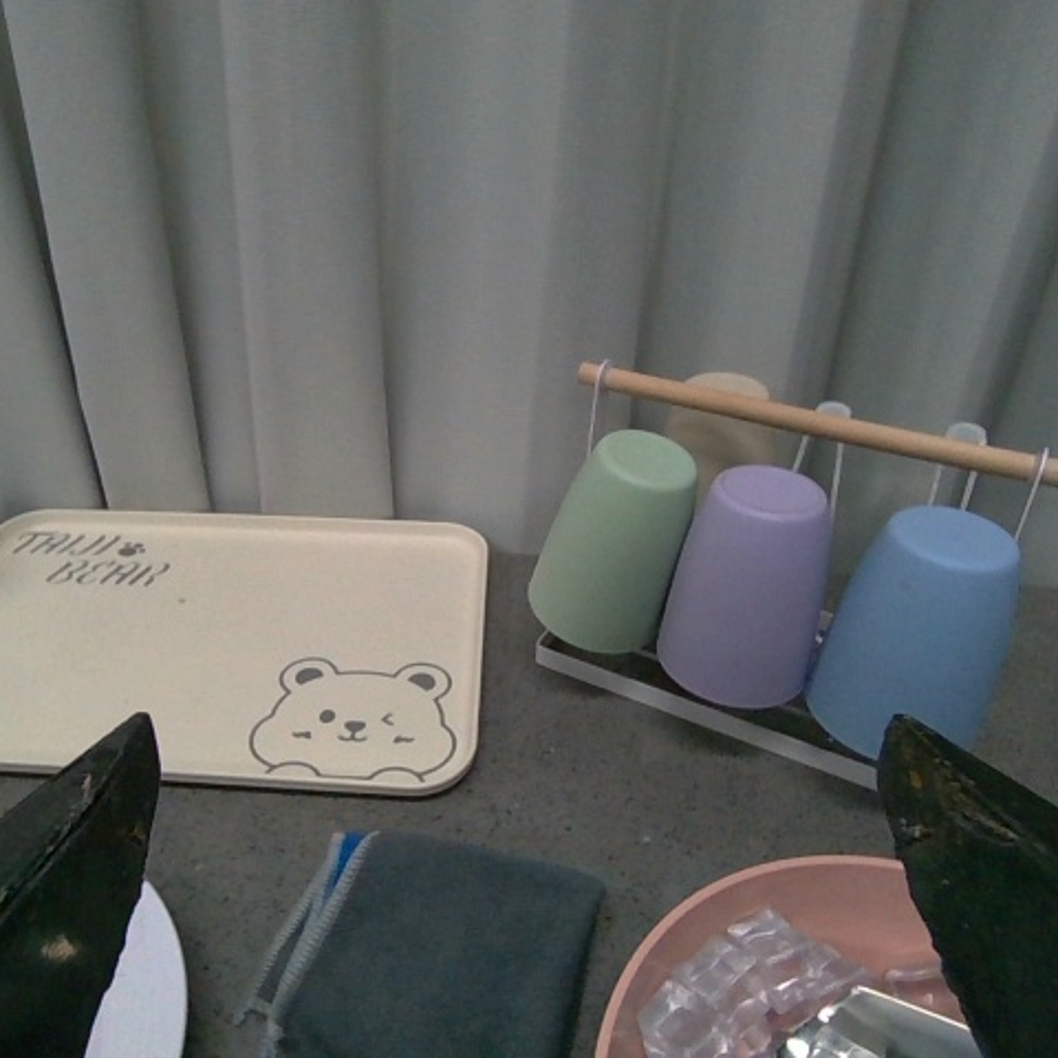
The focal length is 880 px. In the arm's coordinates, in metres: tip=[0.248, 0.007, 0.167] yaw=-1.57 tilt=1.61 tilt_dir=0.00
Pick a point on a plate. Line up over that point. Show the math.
Plate: at (144, 995)
Where the gripper would land: below the picture
Offset right in the picture ≈ -0.131 m
Offset up in the picture ≈ 0.148 m
Picture right, in the arm's axes = (cos(yaw), sin(yaw)) = (cos(-1.57), sin(-1.57)) = (0.001, -1.000)
Picture up, in the arm's axes = (-sin(yaw), cos(yaw)) = (1.000, 0.001)
Move = offset right × picture right + offset up × picture up = -0.131 × (0.001, -1.000) + 0.148 × (1.000, 0.001) = (0.148, 0.131) m
New position = tip + move = (0.248, 0.007) + (0.148, 0.131) = (0.396, 0.138) m
Distance to move = √(0.148² + 0.131²) = 0.198 m
Lined up before moving (within 0.02 m)? 0.198 ≥ 0.02, so no
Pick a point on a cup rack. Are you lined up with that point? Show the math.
Cup rack: at (827, 426)
Where the gripper would land: below the picture
Offset right in the picture ≈ 0.207 m
Offset up in the picture ≈ 0.375 m
Picture right, in the arm's axes = (cos(yaw), sin(yaw)) = (cos(-1.57), sin(-1.57)) = (0.001, -1.000)
Picture up, in the arm's axes = (-sin(yaw), cos(yaw)) = (1.000, 0.001)
Move = offset right × picture right + offset up × picture up = 0.207 × (0.001, -1.000) + 0.375 × (1.000, 0.001) = (0.375, -0.207) m
New position = tip + move = (0.248, 0.007) + (0.375, -0.207) = (0.623, -0.200) m
Distance to move = √(0.375² + (-0.207)²) = 0.428 m
Lined up (within 0.02 m)? 0.428 ≥ 0.02, so no
